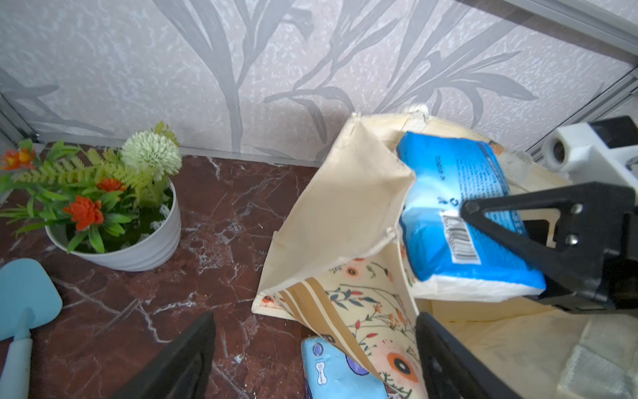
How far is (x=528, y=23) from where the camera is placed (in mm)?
387

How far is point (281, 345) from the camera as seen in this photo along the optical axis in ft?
1.129

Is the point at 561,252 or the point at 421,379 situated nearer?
the point at 561,252

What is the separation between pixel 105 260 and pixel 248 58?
13.49 inches

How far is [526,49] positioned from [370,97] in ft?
0.976

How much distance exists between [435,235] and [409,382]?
13.2 cm

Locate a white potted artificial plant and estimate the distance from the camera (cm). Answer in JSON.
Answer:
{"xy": [113, 221], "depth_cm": 23.8}

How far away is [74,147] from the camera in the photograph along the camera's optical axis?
222mm

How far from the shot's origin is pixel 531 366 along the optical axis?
0.187m

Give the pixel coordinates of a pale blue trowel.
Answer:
(24, 293)

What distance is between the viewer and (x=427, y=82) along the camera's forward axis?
1.503ft

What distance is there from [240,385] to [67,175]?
0.312m

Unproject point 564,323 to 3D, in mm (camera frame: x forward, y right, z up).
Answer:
(205, 227, -108)

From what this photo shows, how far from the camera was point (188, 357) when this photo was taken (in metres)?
0.076

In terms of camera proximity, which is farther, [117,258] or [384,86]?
[384,86]

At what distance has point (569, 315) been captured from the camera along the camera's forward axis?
210mm

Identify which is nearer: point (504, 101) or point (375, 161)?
point (375, 161)

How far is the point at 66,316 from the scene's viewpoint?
0.982ft

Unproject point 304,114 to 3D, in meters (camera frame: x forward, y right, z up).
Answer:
(0.485, -0.028, 0.169)
